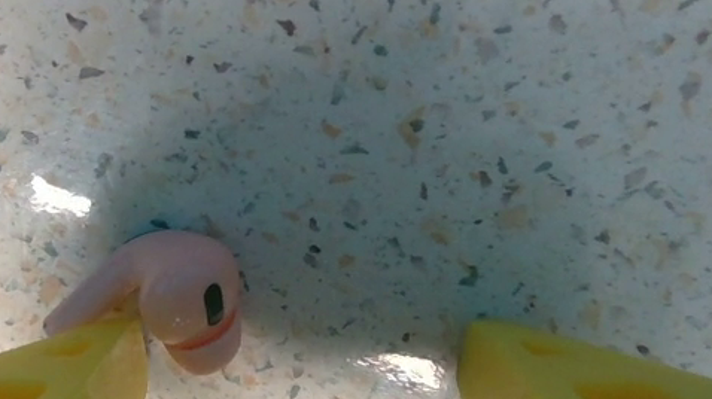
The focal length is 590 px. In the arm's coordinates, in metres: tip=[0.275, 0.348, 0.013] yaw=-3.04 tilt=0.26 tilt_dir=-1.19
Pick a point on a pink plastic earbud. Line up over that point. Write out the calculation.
Pink plastic earbud: pixel (182, 274)
Spot straight below the gripper: (304, 343)
Error right in the picture ≈ -0.016 m
Error up in the picture ≈ 0.017 m
Picture right, in the arm's axes = (cos(yaw), sin(yaw)) = (cos(-3.04), sin(-3.04)) = (-0.995, -0.101)
Picture up, in the arm's axes = (-sin(yaw), cos(yaw)) = (0.101, -0.995)
Move = error right × picture right + error up × picture up = -0.016 × (-0.995, -0.101) + 0.017 × (0.101, -0.995) = (0.018, -0.015) m
Goal = tip + move = (0.275, 0.348) + (0.018, -0.015) = (0.293, 0.333) m
Distance to move = √(0.018² + (-0.015)²) = 0.023 m
Lined up to begin with (within 0.02 m)? 0.023 ≥ 0.02, so no
